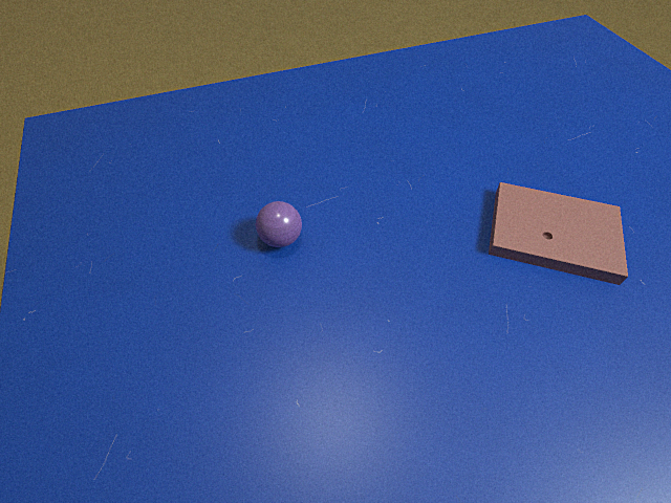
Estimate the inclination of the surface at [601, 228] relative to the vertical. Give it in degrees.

90°

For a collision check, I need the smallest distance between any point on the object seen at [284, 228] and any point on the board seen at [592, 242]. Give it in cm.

17.7 cm

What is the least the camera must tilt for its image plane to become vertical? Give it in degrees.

53°

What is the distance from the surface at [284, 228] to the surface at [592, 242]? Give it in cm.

28.4 cm

